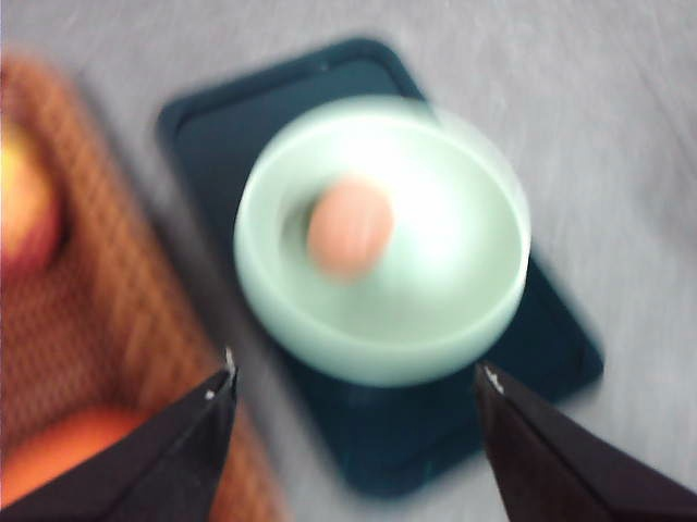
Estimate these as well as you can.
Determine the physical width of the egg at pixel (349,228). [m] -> Approx. 0.044 meters.
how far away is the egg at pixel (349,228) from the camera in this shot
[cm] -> Approx. 25.4 centimeters.
